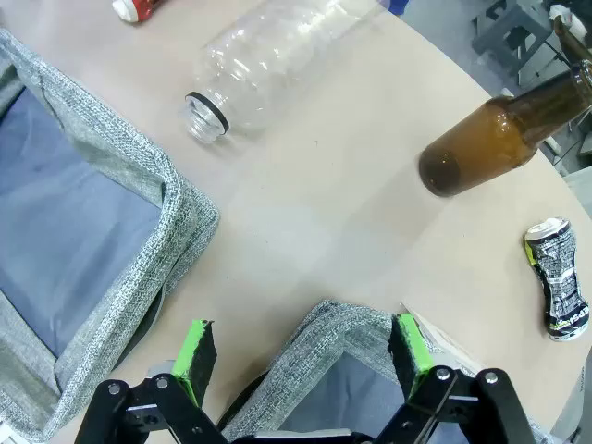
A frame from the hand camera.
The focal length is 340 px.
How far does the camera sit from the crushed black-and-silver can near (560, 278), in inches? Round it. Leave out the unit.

11

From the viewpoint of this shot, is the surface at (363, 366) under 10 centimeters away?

nope

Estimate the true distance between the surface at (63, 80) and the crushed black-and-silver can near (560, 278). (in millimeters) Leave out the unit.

453

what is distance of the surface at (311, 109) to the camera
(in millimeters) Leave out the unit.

290

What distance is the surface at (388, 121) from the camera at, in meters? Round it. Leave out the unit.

0.30

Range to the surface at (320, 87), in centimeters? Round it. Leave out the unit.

30

